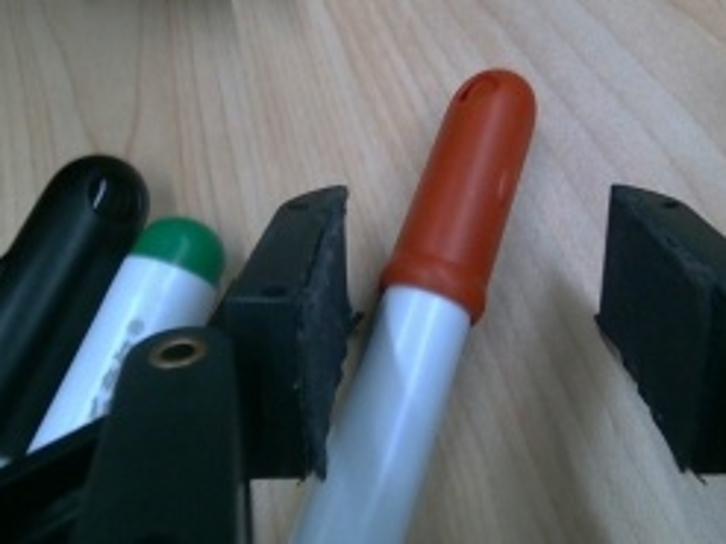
How wide is the red cap, so I know how far to open the claw?
1.6 centimeters
How long is the red cap from one end to the other?
3.8 centimeters
For the log: distance between the red cap @ (442, 257) and the red-capped marker @ (360, 507)?
3.6 centimeters
